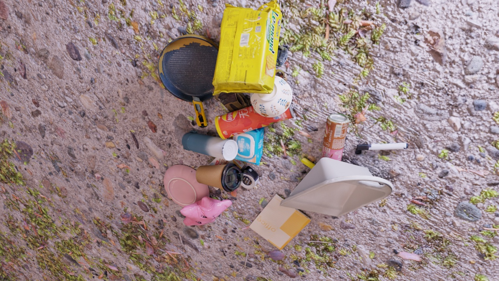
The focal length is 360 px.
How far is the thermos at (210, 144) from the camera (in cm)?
112.8
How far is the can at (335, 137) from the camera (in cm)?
98.9
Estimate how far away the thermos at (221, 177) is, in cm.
116.3
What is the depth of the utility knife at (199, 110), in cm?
110.1
